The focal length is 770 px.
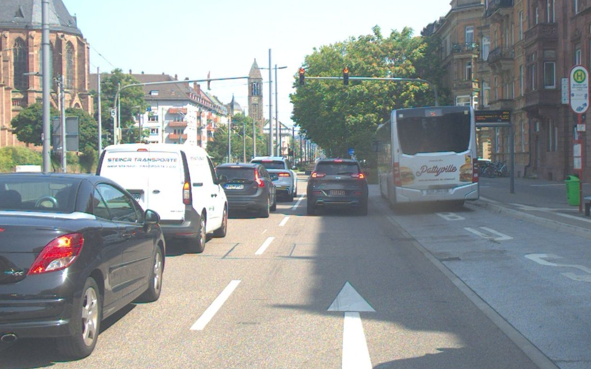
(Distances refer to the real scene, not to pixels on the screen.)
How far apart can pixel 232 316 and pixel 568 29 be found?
3876cm

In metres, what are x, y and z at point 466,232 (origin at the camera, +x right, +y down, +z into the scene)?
(3.61, 0.98, 16.11)

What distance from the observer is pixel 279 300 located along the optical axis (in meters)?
8.69

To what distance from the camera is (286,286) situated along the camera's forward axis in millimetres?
9608

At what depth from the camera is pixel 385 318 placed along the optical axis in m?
7.70

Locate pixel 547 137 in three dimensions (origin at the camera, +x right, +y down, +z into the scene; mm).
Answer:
(15339, -2729, 46163)

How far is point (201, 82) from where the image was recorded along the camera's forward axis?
39825 mm

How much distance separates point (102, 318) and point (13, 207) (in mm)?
1107

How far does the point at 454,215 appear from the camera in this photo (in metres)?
21.0

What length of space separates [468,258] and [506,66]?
44.9 m

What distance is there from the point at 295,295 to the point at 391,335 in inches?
90.6

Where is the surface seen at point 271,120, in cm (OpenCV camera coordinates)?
(-189, -486, 6110)

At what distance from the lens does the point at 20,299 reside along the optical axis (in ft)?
18.7

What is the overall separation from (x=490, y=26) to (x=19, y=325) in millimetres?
60370

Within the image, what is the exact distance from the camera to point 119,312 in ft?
22.2

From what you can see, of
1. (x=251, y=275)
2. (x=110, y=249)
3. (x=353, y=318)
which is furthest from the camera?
(x=251, y=275)

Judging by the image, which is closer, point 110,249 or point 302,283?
point 110,249

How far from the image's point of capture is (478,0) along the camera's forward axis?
76037 mm

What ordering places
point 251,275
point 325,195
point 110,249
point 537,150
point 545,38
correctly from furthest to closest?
point 537,150 → point 545,38 → point 325,195 → point 251,275 → point 110,249

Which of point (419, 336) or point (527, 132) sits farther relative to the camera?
point (527, 132)

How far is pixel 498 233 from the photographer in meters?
15.5

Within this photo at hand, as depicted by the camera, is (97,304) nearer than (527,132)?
Yes

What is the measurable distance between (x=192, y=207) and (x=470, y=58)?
6672 cm
